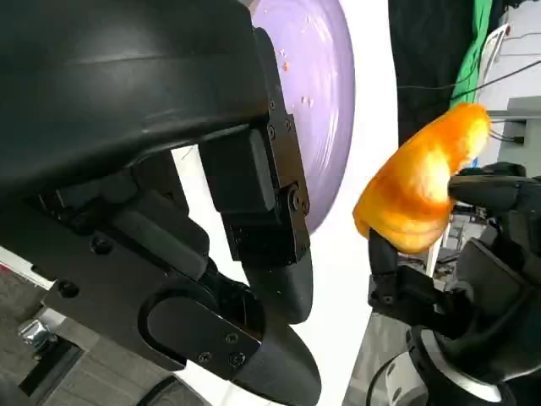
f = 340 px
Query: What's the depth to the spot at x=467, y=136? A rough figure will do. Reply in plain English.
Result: Roughly 18 cm from the viewpoint.
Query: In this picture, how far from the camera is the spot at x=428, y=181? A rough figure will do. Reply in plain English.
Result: 18 cm, roughly.
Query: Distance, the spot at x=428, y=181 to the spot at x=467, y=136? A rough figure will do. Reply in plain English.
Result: They're about 3 cm apart.
